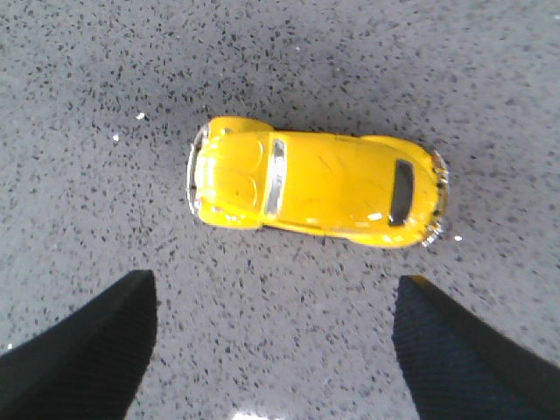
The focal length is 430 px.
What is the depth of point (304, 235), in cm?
20.2
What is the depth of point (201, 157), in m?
0.180
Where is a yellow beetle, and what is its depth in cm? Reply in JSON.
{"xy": [368, 190], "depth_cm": 16.6}
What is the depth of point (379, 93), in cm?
20.0
